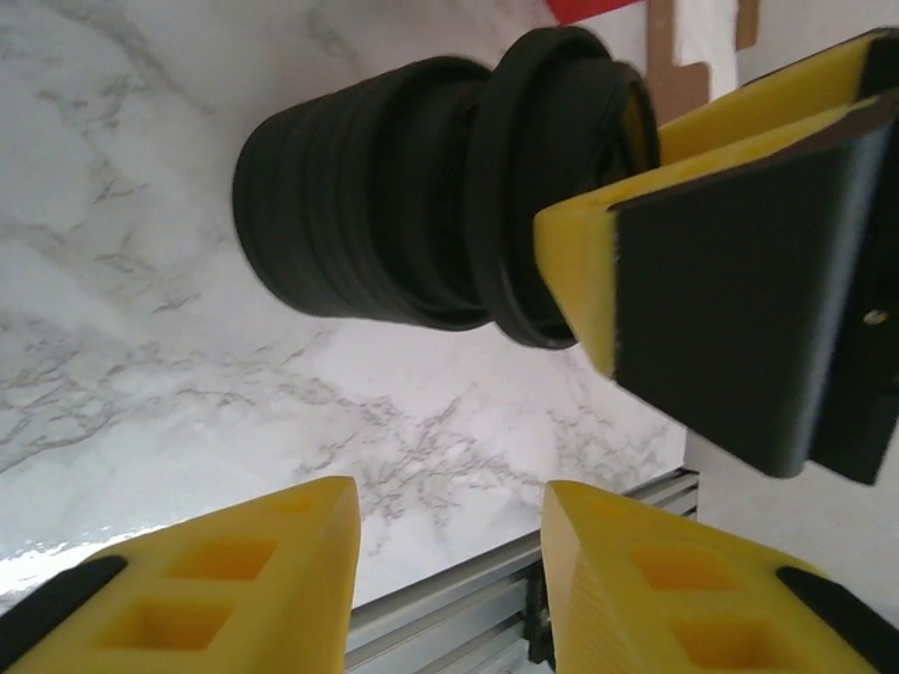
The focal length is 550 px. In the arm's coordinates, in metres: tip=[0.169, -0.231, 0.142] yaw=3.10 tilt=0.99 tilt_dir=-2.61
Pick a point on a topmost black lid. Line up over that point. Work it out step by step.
Topmost black lid: at (562, 181)
Going straight down, the gripper lands at: (128, 408)
Gap right in the image ≈ 0.041 m
Gap up in the image ≈ 0.064 m
Image right, in the arm's axes = (cos(yaw), sin(yaw)) = (cos(3.10), sin(3.10)) = (-0.999, 0.042)
Image up, in the arm's axes = (-sin(yaw), cos(yaw)) = (-0.042, -0.999)
Move = gap right × image right + gap up × image up = 0.041 × (-0.999, 0.042) + 0.064 × (-0.042, -0.999) = (-0.044, -0.062) m
New position = tip + move = (0.169, -0.231) + (-0.044, -0.062) = (0.125, -0.293) m
Length of the move = √((-0.044)² + (-0.062)²) = 0.076 m
Lined up to begin with (within 0.02 m)? 0.076 ≥ 0.02, so no
